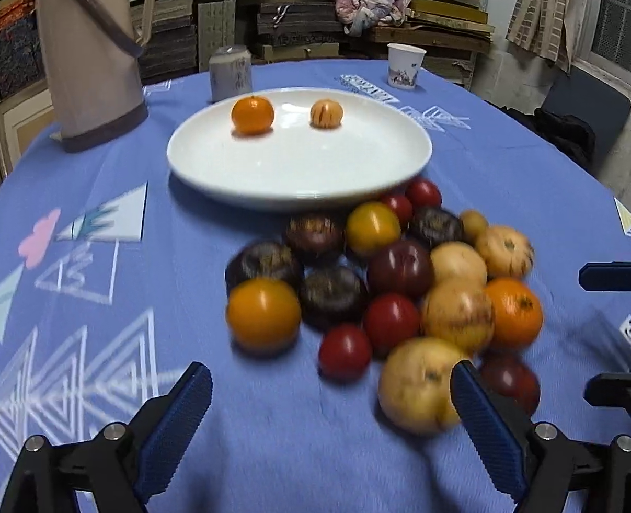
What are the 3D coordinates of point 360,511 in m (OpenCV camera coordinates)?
(0.019, 0.114, 0.110)

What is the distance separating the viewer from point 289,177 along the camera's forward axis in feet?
0.927

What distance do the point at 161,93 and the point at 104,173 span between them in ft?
0.954

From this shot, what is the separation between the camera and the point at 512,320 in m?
0.148

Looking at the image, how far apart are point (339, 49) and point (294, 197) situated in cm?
147.1

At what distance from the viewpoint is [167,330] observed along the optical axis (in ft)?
0.583

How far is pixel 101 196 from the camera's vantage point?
282mm

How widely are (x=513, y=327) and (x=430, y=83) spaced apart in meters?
0.616

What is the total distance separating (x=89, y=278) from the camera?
20.5cm

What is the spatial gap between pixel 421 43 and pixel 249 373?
1627mm

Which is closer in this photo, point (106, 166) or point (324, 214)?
point (324, 214)

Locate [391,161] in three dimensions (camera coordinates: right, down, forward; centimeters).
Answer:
(7.5, -9.5, 30.6)

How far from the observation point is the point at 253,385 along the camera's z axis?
0.156 m

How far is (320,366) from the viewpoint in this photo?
0.153 meters

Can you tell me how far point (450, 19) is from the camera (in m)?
1.173

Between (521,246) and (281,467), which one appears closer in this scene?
(281,467)

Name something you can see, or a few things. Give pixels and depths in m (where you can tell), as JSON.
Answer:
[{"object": "white plate", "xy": [299, 182], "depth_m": 0.276}, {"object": "tall thermos", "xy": [90, 41]}, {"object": "blue tablecloth", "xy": [278, 496], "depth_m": 0.115}, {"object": "paper cup", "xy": [405, 66], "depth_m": 0.505}]

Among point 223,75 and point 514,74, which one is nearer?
point 223,75
